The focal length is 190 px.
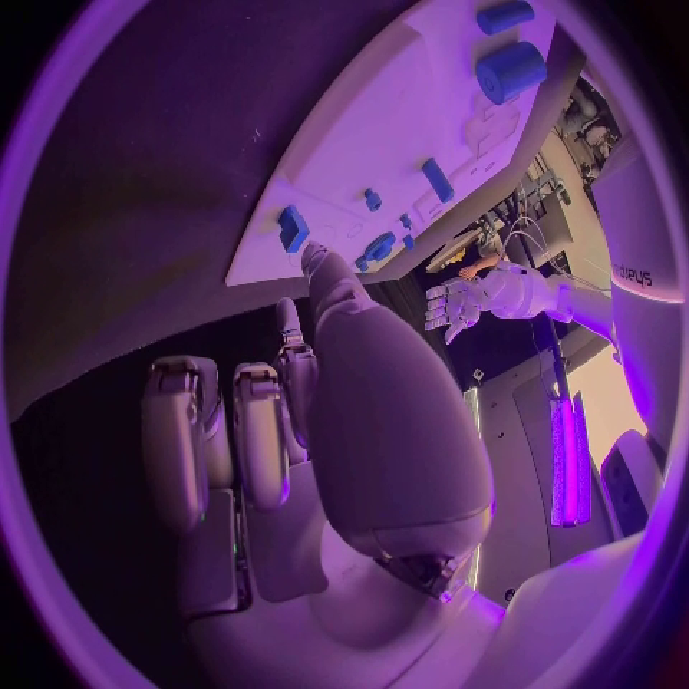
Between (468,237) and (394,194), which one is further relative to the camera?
(468,237)

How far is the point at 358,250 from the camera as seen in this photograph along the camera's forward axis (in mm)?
294

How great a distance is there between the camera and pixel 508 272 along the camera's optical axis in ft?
1.045

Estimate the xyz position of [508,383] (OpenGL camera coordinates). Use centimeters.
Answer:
(206.0, -38.5, -179.6)

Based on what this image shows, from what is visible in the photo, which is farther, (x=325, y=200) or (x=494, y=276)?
(x=494, y=276)

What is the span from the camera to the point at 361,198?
15.8 centimetres

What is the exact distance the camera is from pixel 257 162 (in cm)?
9.4

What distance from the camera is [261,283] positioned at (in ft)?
0.735

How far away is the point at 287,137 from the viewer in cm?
9.0

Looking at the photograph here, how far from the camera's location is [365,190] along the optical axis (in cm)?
14.9

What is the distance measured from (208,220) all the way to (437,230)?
0.520 m

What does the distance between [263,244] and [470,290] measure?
42.8 centimetres

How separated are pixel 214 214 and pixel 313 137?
0.249ft

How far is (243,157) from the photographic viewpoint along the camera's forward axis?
3.34 inches

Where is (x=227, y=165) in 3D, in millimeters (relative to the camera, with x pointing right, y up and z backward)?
(-64, 83, -83)

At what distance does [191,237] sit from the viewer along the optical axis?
105 mm

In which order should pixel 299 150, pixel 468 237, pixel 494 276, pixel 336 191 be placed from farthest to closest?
pixel 468 237, pixel 494 276, pixel 336 191, pixel 299 150

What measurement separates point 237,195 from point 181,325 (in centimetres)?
14.1

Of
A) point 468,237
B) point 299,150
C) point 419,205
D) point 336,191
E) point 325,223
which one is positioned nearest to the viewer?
point 299,150

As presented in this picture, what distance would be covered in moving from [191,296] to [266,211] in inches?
3.95

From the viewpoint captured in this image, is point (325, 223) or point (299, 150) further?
point (325, 223)

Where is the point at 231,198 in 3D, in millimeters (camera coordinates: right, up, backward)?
(-71, 78, -104)
